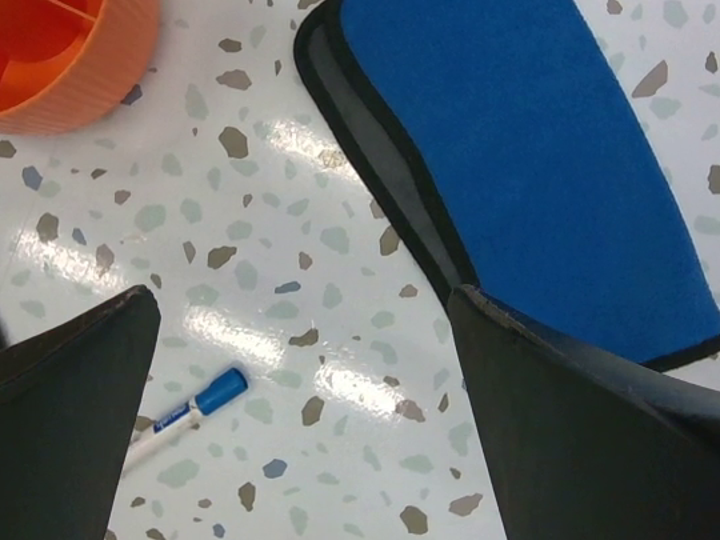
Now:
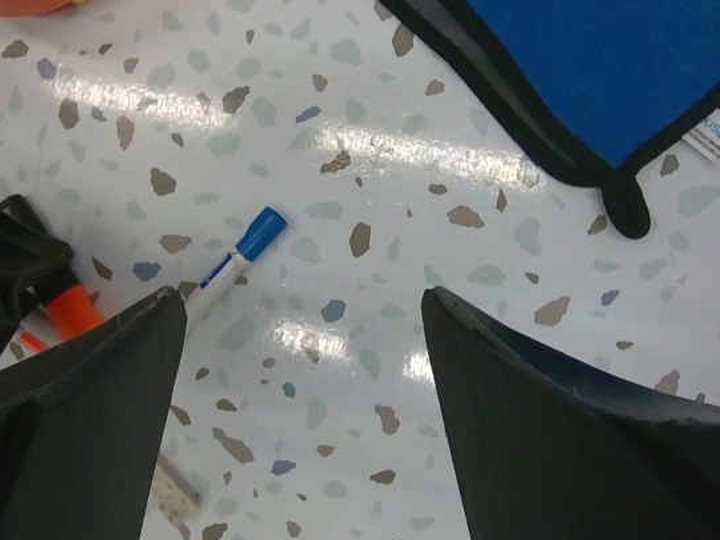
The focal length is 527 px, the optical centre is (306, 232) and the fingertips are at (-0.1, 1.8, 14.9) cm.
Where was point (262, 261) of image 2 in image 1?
[217, 413]
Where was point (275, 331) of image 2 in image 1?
[216, 476]
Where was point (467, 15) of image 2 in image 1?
[451, 237]
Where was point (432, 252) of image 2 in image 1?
[374, 435]
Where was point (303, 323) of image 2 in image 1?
[244, 474]
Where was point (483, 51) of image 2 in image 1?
[456, 272]
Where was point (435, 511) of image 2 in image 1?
out of view
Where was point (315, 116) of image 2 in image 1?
[294, 291]
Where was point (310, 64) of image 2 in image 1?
[299, 242]
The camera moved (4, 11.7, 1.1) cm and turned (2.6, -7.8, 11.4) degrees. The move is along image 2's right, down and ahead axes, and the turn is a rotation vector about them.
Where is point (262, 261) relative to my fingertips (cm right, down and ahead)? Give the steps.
In image 1: (217, 413)
Lens distortion: small
Without the rotation = (217, 413) rotated by (-2.6, 7.8, -11.4) degrees = (328, 445)
Shift in y = 445 - 261 = 184 px
Pixels from centre = 445 - 232 = 213 px
Depth = (focal length × move down - pixels from centre × move ahead) / shift = (527 × 11.7 - 213 × 1.1) / 184 = (6165.9 - 234.3) / 184 = 5931.6 / 184 = 32.2 cm
Right of the camera = (x - centre x) × depth / focal length = (262 - 306) × 32.2 / 527 = -2.7 cm
Down from the camera = (y - centre y) × depth / focal length = (261 - 232) × 32.2 / 527 = 1.8 cm
Offset = (right, down, depth) - fingertips = (-2.7, 1.8, 32.2) - (-0.1, 1.8, 14.9) = (-2.6, 0.0, 17.3) cm
Would the fingertips close on that exact spot? no
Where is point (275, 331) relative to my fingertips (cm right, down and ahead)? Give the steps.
In image 1: (216, 476)
Lens distortion: small
Without the rotation = (216, 476) rotated by (-2.6, 7.8, -11.4) degrees = (340, 510)
Shift in y = 510 - 331 = 179 px
Pixels from centre = 510 - 232 = 278 px
Depth = (focal length × move down - pixels from centre × move ahead) / shift = (527 × 11.7 - 278 × 1.1) / 179 = (6165.9 - 305.8) / 179 = 5860.1 / 179 = 32.7 cm
Right of the camera = (x - centre x) × depth / focal length = (275 - 306) × 32.7 / 527 = -1.9 cm
Down from the camera = (y - centre y) × depth / focal length = (331 - 232) × 32.7 / 527 = 6.1 cm
Offset = (right, down, depth) - fingertips = (-1.9, 6.1, 32.7) - (-0.1, 1.8, 14.9) = (-1.8, 4.3, 17.8) cm
Would the fingertips close on that exact spot? no
